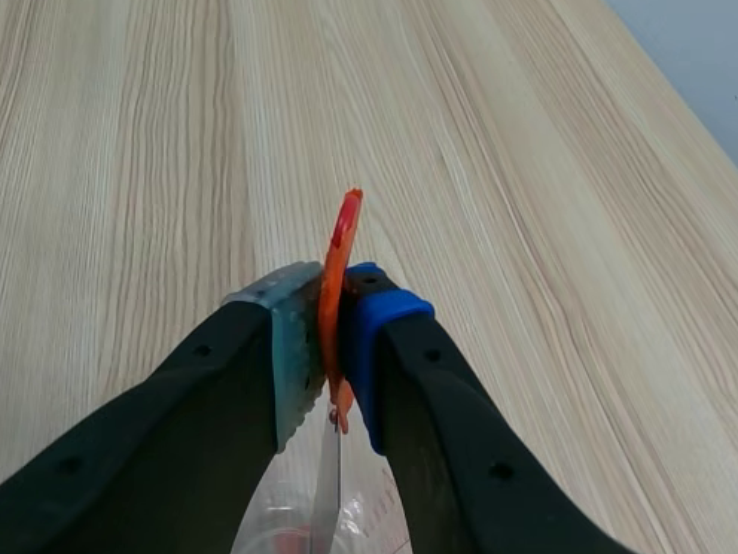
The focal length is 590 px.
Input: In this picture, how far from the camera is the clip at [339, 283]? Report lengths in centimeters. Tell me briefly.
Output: It's about 12.1 centimetres away.
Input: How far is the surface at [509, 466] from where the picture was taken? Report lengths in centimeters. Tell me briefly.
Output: It's about 6.6 centimetres away.
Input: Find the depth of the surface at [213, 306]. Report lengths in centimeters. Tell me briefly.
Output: Estimated at 32.2 centimetres.
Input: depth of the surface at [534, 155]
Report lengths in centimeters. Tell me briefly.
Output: 43.9 centimetres or so.
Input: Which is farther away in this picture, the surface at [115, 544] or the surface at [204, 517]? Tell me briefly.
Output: The surface at [204, 517] lies farther out.
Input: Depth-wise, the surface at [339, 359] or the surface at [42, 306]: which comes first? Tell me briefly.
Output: The surface at [339, 359] is nearer the lens.
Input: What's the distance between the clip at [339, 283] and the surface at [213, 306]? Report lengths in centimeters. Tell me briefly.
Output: Close to 21.7 centimetres.
